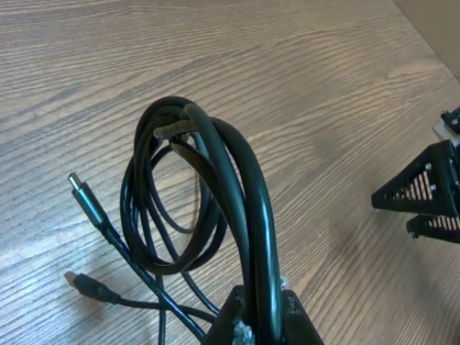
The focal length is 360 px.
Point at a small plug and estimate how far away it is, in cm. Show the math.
Location: (85, 284)
Edge pixels: (64, 275), (117, 301)
Span in the image = sqrt((117 - 64)**2 + (301 - 275)**2) = 59 px
Actual span ~ 4.4 cm
Depth = focal length * actual span / span in the image = 360 * 4.4 / 59 = 26.8 cm
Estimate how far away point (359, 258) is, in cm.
42.6
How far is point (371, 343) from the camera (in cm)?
38.1
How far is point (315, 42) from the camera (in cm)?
58.7
